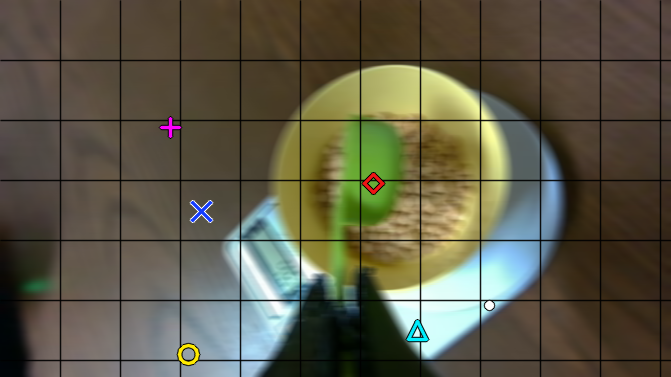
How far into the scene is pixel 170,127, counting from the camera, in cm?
33.1 cm
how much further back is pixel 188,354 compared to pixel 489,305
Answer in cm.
7.9 cm
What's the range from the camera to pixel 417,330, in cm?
20.9 cm
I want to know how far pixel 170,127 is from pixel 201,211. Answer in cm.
9.6 cm
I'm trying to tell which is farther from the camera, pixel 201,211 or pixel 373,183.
Pixel 201,211
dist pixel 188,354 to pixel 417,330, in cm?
19.1 cm
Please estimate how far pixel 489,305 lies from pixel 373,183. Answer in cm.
13.2 cm
